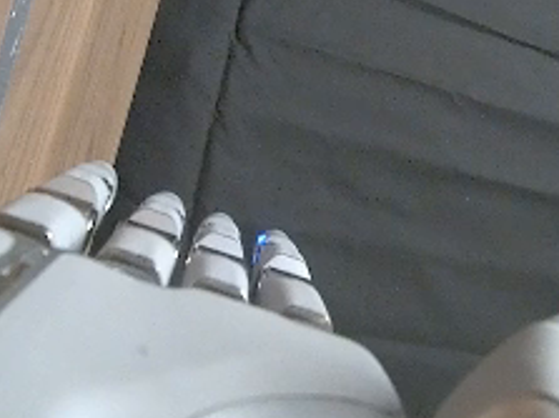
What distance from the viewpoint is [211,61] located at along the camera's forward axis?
23.88 inches

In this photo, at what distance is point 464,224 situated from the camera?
688mm

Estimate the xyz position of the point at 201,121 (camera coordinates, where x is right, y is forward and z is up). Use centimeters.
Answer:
(-8.3, 60.9, 9.1)

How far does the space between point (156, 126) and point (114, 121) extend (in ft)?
0.42

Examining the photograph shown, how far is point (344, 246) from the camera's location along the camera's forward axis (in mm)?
660

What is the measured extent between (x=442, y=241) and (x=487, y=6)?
11.17 inches

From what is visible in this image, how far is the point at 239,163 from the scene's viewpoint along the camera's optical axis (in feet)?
2.05

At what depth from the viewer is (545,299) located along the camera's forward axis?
28.20 inches

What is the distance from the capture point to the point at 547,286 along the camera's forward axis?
715 mm

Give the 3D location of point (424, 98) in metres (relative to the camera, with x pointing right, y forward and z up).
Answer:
(0.182, 0.665, 0.128)

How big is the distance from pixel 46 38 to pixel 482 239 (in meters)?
0.56

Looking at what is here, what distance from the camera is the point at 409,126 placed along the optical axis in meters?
0.66

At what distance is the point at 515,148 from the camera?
2.268 feet

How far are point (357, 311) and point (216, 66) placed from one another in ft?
1.02

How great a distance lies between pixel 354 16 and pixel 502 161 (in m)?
0.26

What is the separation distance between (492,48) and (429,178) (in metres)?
0.18

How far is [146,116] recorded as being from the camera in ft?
1.95

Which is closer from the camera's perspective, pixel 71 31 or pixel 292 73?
pixel 71 31

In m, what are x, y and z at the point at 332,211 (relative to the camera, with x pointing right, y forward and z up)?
(0.064, 0.654, 0.000)

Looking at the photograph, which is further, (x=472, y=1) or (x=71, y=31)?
(x=472, y=1)
